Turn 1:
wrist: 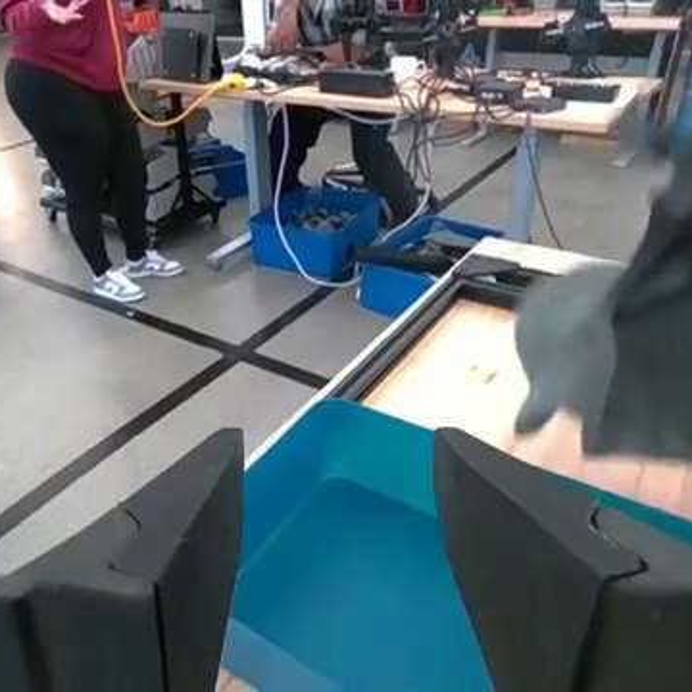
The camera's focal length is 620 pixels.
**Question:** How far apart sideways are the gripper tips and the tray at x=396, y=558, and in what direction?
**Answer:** Relative to the jaws, the side-to-side position of the tray at x=396, y=558 is 62 mm to the right.

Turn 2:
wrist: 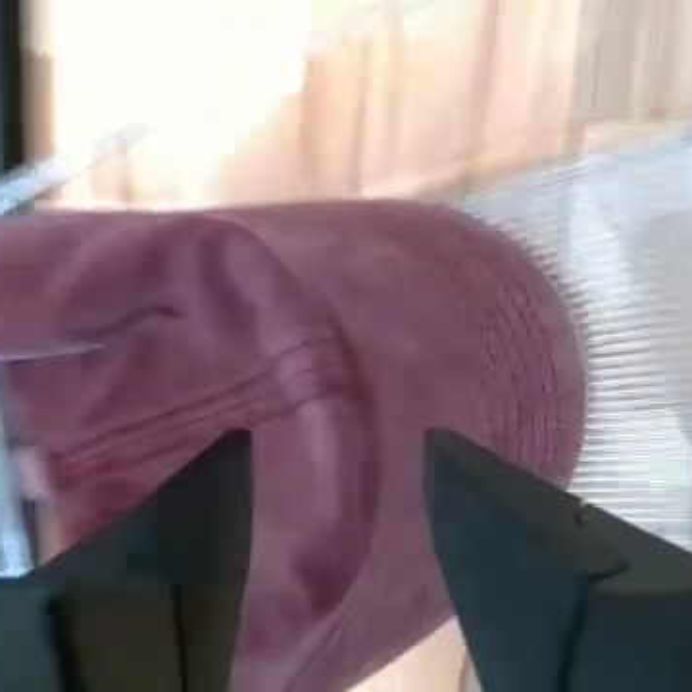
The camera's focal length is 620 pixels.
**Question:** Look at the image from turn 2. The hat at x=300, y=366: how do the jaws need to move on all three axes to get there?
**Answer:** To touch the hat at x=300, y=366, the robot must shift its gripper 7 mm to the left, 15 mm up and 7 mm forward.

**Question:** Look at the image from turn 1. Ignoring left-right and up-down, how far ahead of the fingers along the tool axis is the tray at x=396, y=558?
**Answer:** Counting only the direction the gripper points, the tray at x=396, y=558 is ahead of the jaw tips by 241 mm.

